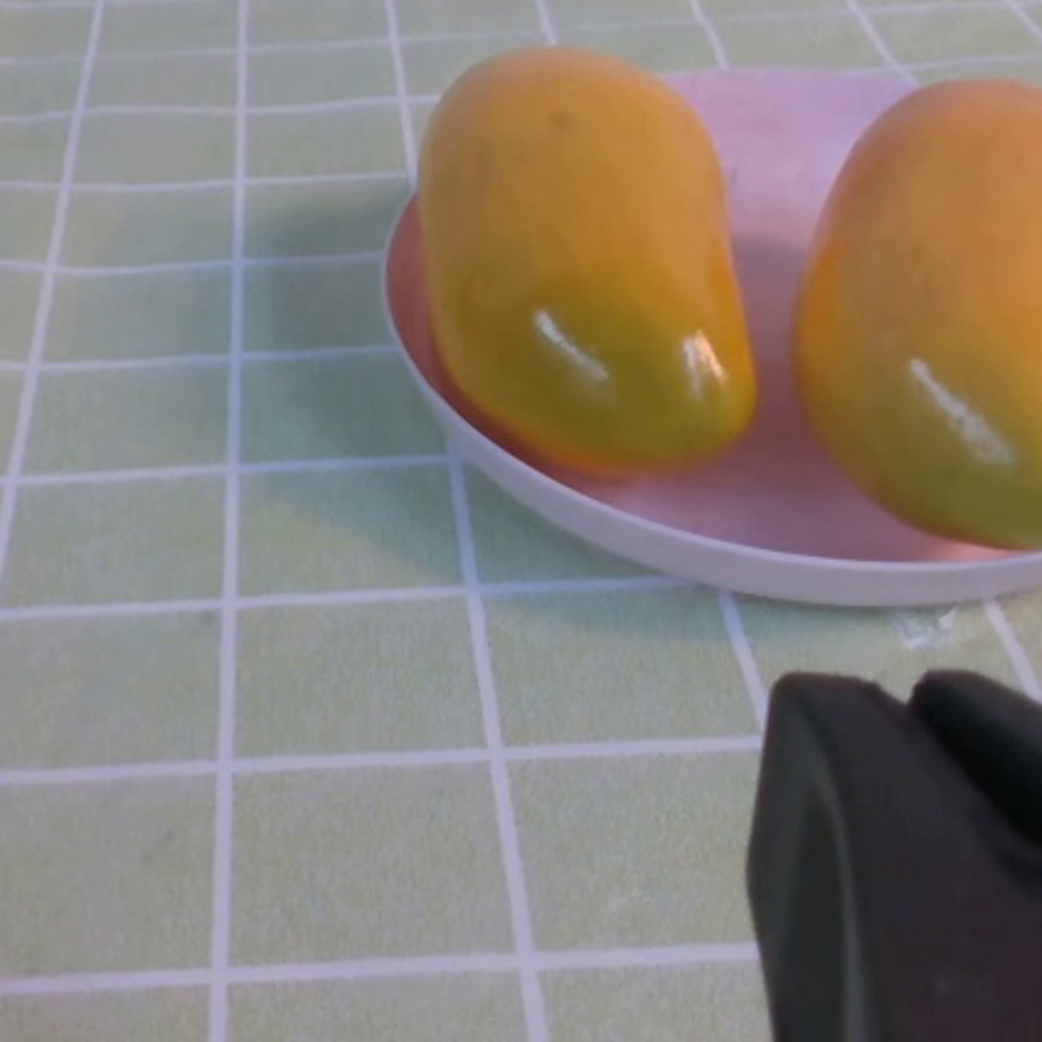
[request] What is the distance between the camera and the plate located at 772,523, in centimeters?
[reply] 29.5 cm
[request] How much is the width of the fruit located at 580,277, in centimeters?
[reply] 6.1 cm
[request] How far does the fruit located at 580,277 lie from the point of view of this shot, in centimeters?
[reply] 28.0 cm
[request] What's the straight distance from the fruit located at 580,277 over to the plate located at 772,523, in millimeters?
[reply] 64 mm
